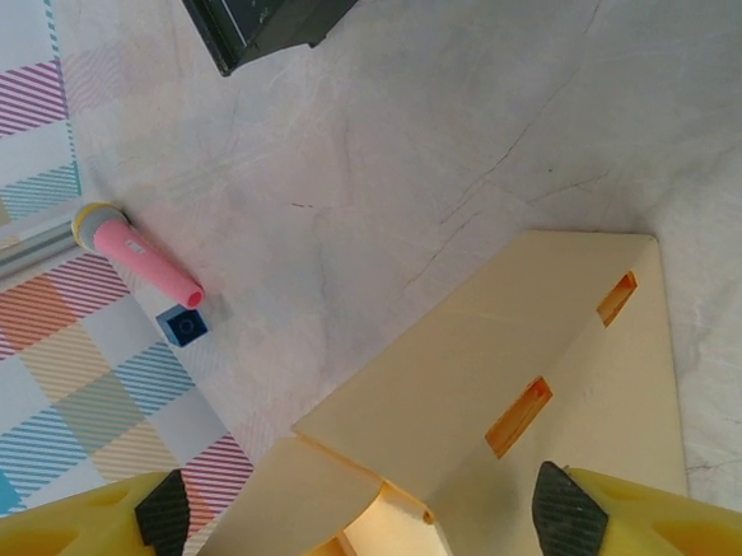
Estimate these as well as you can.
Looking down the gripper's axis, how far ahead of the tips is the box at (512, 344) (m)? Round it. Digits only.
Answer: 0.03
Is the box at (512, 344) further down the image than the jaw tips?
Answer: no
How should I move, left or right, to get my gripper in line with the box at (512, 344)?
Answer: right
